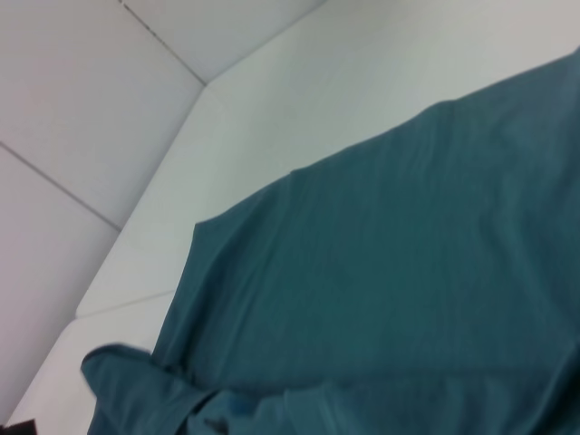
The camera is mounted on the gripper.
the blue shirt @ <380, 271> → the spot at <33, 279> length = 66.4 centimetres
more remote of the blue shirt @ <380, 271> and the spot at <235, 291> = the spot at <235, 291>
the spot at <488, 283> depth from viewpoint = 35.2 centimetres
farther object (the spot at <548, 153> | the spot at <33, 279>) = the spot at <33, 279>
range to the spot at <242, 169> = 76.6 centimetres
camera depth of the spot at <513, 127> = 42.8 centimetres
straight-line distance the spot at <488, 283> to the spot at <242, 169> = 47.2 centimetres
